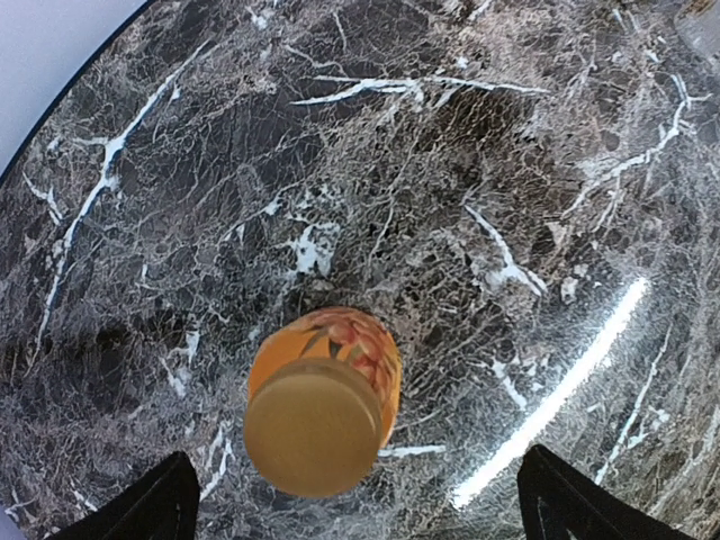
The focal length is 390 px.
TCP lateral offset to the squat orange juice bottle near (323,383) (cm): left 1.0
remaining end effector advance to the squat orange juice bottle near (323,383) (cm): 1.6
